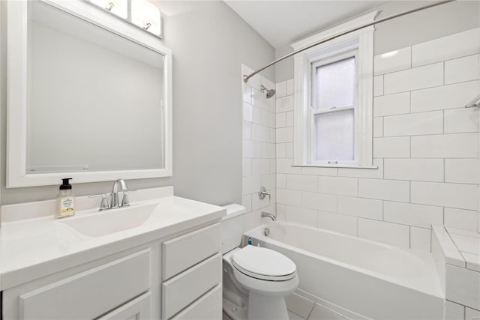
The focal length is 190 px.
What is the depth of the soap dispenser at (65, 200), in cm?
81.1
